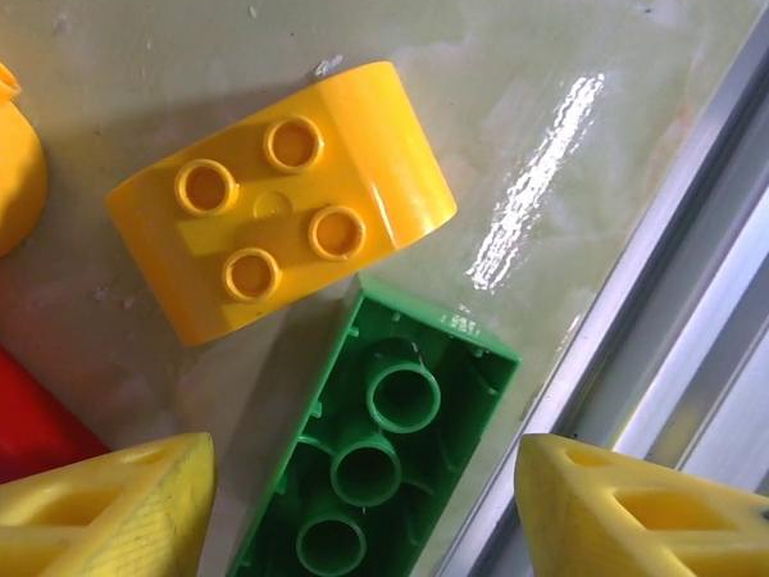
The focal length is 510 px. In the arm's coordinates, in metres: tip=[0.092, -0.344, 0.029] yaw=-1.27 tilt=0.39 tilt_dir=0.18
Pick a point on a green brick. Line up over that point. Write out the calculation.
Green brick: pixel (378, 455)
Going straight down, the gripper lands at: (364, 421)
Error right in the image ≈ 0.003 m
Error up in the image ≈ -0.009 m
Image right, in the arm's axes = (cos(yaw), sin(yaw)) = (cos(-1.27), sin(-1.27)) = (0.296, -0.955)
Image up, in the arm's axes = (-sin(yaw), cos(yaw)) = (0.955, 0.296)
Move = error right × image right + error up × image up = 0.003 × (0.296, -0.955) + (-0.009) × (0.955, 0.296) = (-0.008, -0.006) m
Target = tip + move = (0.092, -0.344) + (-0.008, -0.006) = (0.084, -0.350) m
Length of the move = √((-0.008)² + (-0.006)²) = 0.010 m
Lined up before the move (within 0.02 m)? 0.010 < 0.02, so yes
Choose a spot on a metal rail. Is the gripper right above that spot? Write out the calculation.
Metal rail: pixel (706, 322)
Going straight down, the gripper lands at: (364, 421)
Error right in the image ≈ 0.080 m
Error up in the image ≈ 0.016 m
Image right, in the arm's axes = (cos(yaw), sin(yaw)) = (cos(-1.27), sin(-1.27)) = (0.296, -0.955)
Image up, in the arm's axes = (-sin(yaw), cos(yaw)) = (0.955, 0.296)
Move = error right × image right + error up × image up = 0.080 × (0.296, -0.955) + 0.016 × (0.955, 0.296) = (0.039, -0.072) m
Target = tip + move = (0.092, -0.344) + (0.039, -0.072) = (0.131, -0.416) m
Length of the move = √(0.039² + (-0.072)²) = 0.082 m
Lined up (within 0.02 m)? 0.082 ≥ 0.02, so no
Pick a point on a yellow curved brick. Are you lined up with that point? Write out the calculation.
Yellow curved brick: pixel (282, 199)
Going straight down, the gripper lands at: (364, 421)
Error right in the image ≈ -0.014 m
Error up in the image ≈ 0.042 m
Image right, in the arm's axes = (cos(yaw), sin(yaw)) = (cos(-1.27), sin(-1.27)) = (0.296, -0.955)
Image up, in the arm's axes = (-sin(yaw), cos(yaw)) = (0.955, 0.296)
Move = error right × image right + error up × image up = -0.014 × (0.296, -0.955) + 0.042 × (0.955, 0.296) = (0.036, 0.026) m
Target = tip + move = (0.092, -0.344) + (0.036, 0.026) = (0.128, -0.318) m
Length of the move = √(0.036² + 0.026²) = 0.044 m
Lined up (within 0.02 m)? 0.044 ≥ 0.02, so no
